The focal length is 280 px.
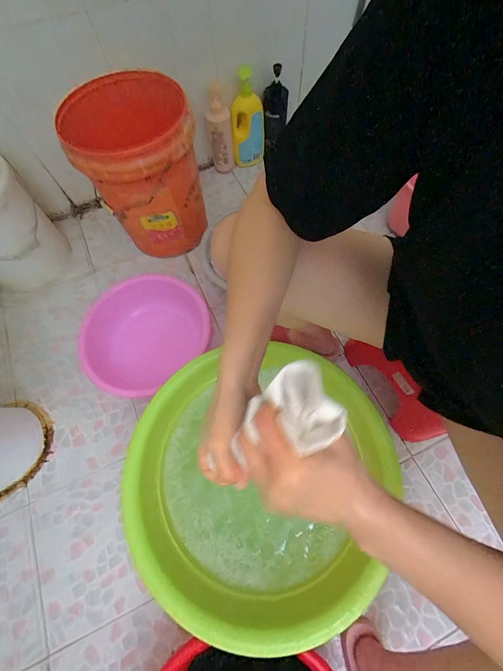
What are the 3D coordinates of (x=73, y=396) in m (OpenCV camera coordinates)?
(-0.482, 0.165, 0.752)

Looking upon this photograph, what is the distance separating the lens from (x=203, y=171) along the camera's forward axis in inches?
42.11

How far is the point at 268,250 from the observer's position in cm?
30.9

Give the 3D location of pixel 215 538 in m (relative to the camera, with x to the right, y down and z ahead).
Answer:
(-0.069, 0.393, 0.536)

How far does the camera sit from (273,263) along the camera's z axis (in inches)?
12.47

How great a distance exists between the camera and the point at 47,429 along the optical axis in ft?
2.36

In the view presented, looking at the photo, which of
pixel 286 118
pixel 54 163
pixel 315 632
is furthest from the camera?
pixel 286 118

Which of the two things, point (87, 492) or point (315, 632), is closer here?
point (315, 632)

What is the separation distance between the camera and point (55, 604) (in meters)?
0.58

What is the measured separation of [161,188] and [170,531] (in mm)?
736

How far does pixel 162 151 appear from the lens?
1.959 ft

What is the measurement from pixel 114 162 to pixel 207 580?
0.82 metres

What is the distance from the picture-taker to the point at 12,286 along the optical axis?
830mm

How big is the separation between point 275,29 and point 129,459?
1238 mm

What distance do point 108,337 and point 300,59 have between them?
108.2 centimetres

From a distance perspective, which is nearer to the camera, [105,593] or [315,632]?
[315,632]

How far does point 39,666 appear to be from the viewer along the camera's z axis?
0.55 metres

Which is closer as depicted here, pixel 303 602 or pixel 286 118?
pixel 303 602

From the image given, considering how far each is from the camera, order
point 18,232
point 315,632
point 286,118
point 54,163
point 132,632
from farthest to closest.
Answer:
point 286,118 > point 54,163 > point 18,232 > point 132,632 > point 315,632

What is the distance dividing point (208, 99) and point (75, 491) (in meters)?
1.16

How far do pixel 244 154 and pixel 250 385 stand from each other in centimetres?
105.1

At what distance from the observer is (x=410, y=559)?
0.20 metres

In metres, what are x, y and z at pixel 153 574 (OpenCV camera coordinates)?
(-0.161, 0.392, 0.454)
